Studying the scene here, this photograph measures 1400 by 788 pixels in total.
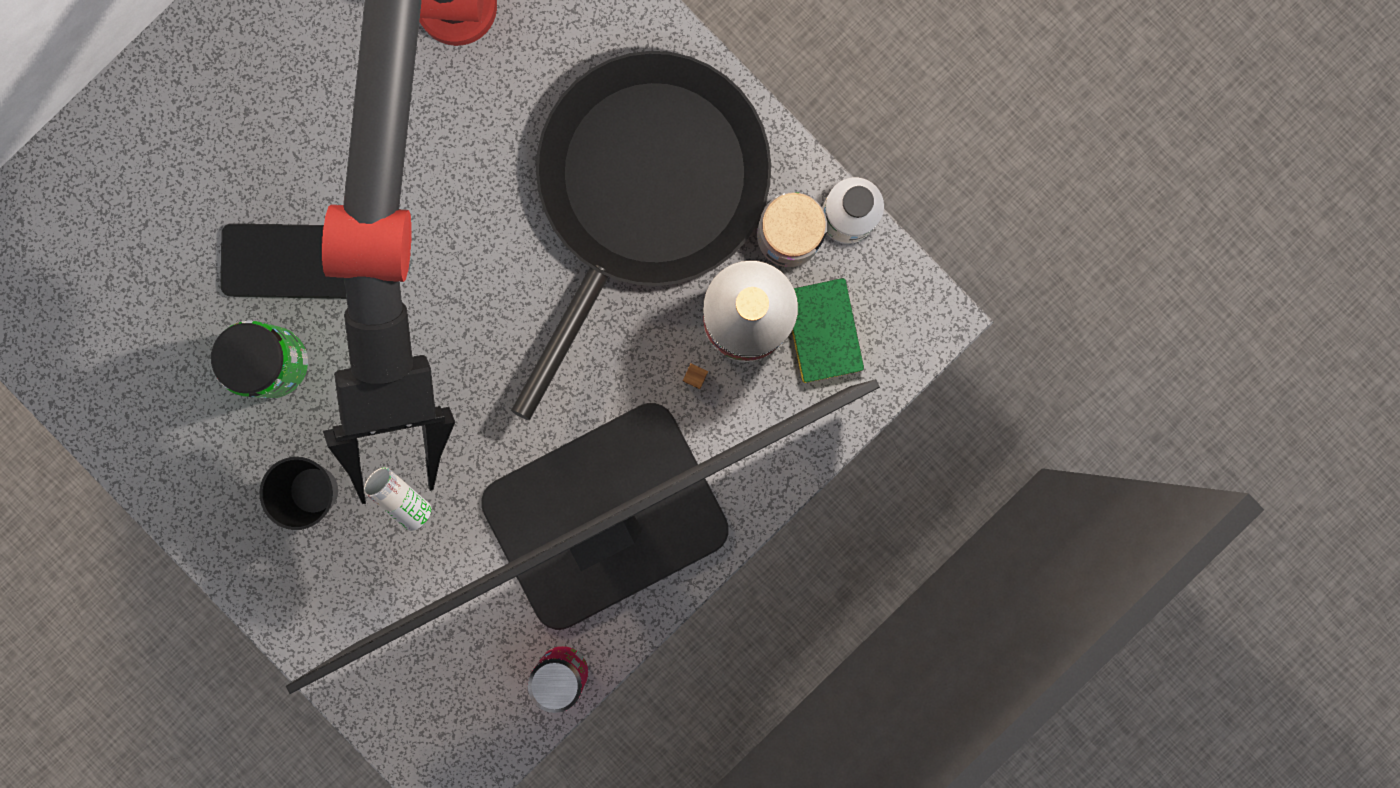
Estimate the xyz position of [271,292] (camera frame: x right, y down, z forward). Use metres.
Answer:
(-0.443, -0.105, 2.360)

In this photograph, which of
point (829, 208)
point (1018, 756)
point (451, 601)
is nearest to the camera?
point (451, 601)

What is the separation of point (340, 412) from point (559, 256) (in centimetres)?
36.4

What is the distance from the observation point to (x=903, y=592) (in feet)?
10.549

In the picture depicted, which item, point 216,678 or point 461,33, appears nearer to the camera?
point 461,33

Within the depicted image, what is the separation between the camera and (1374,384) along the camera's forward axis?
3.219 metres

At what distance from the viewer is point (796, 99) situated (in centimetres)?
322.6

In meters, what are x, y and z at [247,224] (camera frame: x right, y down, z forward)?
(-0.468, -0.175, 2.362)

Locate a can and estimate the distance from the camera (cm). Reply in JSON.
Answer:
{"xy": [558, 679], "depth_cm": 222.9}

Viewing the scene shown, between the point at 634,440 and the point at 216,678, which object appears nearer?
the point at 634,440

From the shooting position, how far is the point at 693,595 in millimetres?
2364

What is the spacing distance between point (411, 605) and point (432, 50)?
1.890ft

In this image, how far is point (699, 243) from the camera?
7.759 feet

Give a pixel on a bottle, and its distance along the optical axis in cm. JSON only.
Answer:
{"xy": [852, 210], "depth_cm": 220.6}

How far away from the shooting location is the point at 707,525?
7.725ft

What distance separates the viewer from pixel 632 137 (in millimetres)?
2366

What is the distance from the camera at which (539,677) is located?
2229 mm

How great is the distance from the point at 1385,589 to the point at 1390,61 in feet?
2.444

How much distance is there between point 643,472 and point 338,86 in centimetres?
51.1
